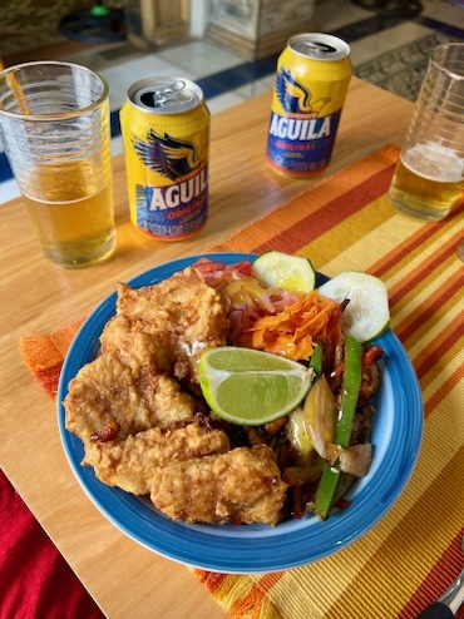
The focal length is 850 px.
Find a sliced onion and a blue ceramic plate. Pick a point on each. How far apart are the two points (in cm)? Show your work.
Sliced onion: at (321, 420), depth ≈ 55.6 cm
Blue ceramic plate: at (258, 536), depth ≈ 52.2 cm
Gap across the image ≈ 7.9 cm
Depth gap = 55.6 - 52.2 = 3.4 cm
Total distance = √(gap across the image² + depth gap²) = √(7.9² + 3.4²) = 8.6 cm
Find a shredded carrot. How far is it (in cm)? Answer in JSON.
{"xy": [296, 328], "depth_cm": 60.8}
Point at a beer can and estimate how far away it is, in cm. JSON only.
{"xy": [167, 157], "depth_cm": 67.4}
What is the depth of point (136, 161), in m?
0.685
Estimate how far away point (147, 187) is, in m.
0.697
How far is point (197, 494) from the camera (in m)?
0.515
